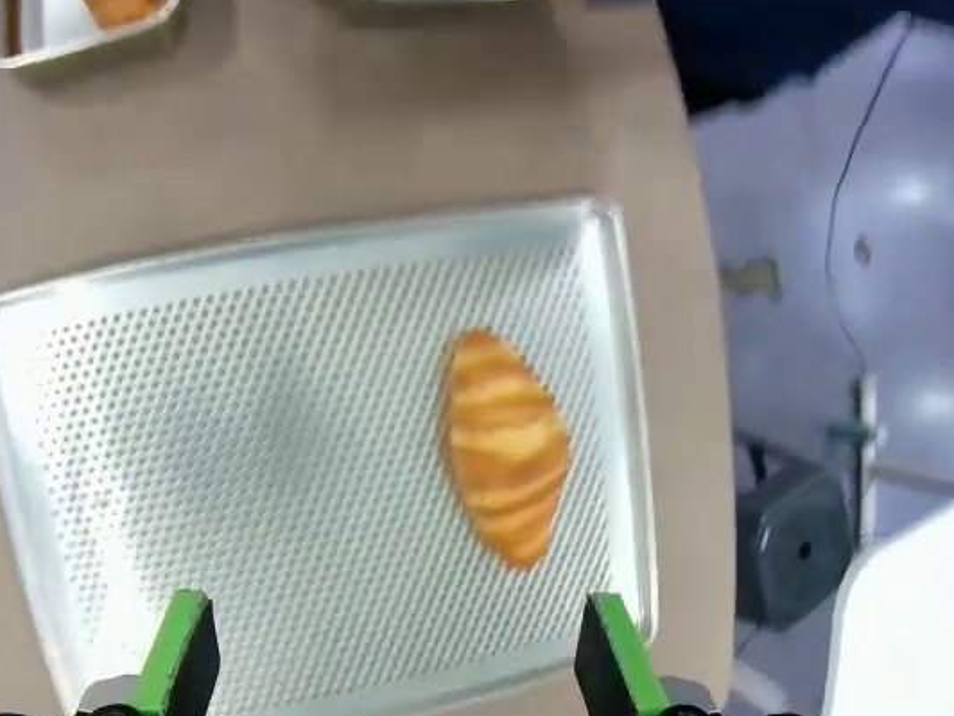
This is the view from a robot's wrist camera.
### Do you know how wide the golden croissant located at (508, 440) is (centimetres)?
roughly 7 centimetres

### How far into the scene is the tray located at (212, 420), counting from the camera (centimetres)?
Depth: 37 centimetres.

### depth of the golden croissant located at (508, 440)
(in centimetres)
It's 35 centimetres away.

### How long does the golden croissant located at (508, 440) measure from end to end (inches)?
5 inches end to end.

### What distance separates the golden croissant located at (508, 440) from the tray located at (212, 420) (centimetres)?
Close to 17 centimetres.

